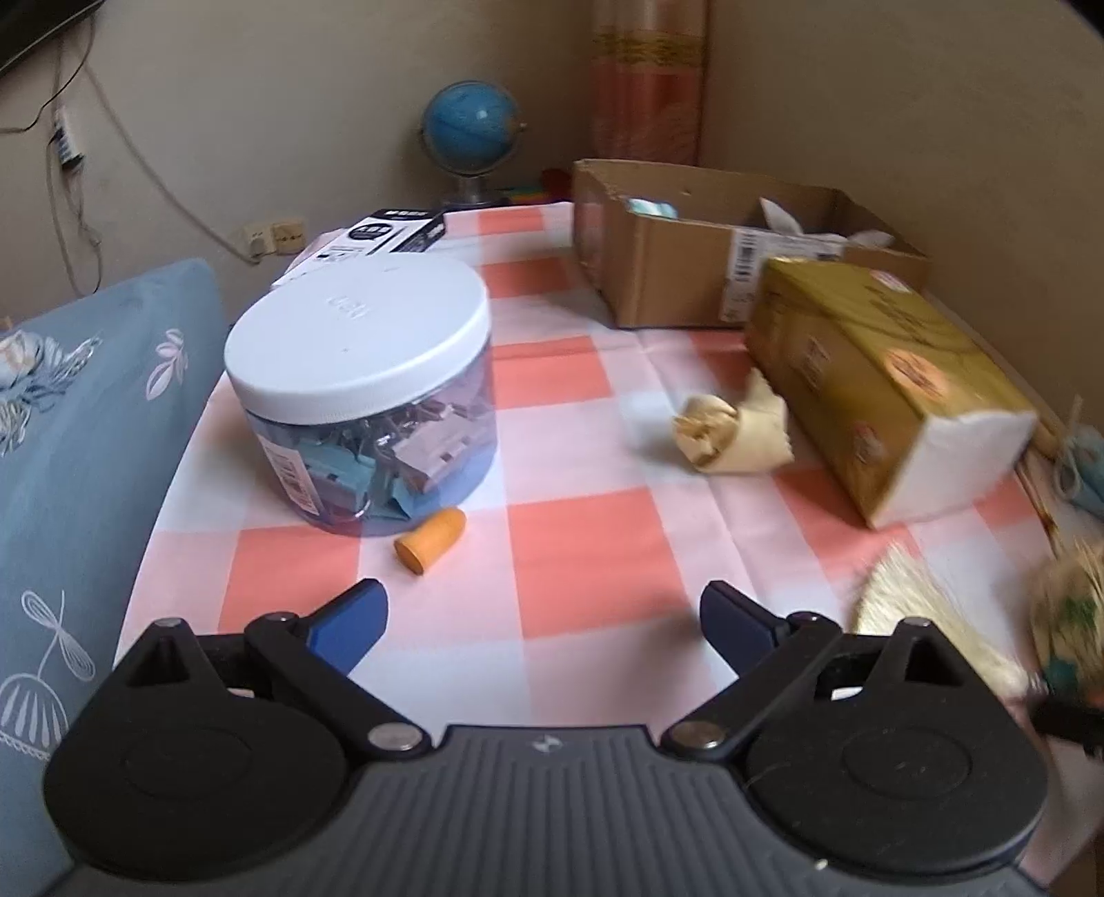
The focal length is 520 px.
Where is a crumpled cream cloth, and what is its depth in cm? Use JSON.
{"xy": [732, 431], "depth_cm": 18.9}
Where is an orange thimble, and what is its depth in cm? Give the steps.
Pixel: (428, 539)
Edge pixels: (402, 564), (459, 509)
Apparent size = √((459 - 402)² + (564 - 509)²) = 79 px
Real size ≈ 2.9 cm
Depth = focal length · real size / apparent size = 520 · 2.9 / 79 = 19.1 cm
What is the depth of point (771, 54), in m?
0.507
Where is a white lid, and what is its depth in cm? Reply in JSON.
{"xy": [363, 393], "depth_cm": 14.6}
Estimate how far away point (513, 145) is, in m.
0.960
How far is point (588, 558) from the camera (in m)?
0.182
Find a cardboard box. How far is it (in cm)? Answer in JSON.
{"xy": [697, 269], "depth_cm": 25.9}
